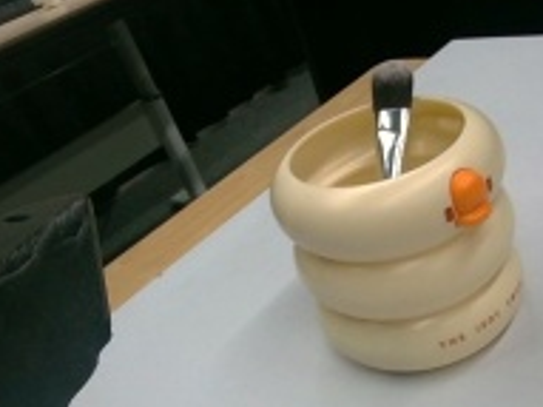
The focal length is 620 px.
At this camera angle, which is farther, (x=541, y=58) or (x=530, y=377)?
(x=541, y=58)

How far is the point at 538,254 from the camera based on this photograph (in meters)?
0.313

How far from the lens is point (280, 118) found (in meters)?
2.551

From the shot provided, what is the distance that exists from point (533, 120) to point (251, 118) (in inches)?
88.98

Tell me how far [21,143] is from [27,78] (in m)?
0.171

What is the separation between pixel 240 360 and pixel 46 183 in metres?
1.556

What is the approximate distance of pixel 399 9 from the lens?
1131 mm

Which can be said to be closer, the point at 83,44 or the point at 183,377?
the point at 183,377

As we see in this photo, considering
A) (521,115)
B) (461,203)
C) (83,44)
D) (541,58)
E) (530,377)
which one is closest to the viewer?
(461,203)

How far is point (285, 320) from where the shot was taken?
34.2cm

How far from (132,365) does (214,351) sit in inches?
1.99

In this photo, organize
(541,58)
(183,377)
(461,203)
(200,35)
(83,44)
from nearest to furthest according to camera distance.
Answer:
(461,203), (183,377), (541,58), (83,44), (200,35)

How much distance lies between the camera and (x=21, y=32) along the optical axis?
1.159m

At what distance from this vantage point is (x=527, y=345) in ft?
0.864

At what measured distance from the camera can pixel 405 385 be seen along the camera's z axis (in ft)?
0.883

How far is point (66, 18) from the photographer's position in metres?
1.194

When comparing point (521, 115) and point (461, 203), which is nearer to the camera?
point (461, 203)

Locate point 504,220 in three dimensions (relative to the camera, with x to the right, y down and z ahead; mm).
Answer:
(99, 7, 253)

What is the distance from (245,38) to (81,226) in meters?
2.719

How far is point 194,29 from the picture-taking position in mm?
2543

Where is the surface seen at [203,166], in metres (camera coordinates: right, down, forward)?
(-0.248, -0.135, 2.381)

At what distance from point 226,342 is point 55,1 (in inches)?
48.82

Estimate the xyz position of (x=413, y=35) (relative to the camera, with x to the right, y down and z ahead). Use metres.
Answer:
(0.262, -0.306, 1.123)
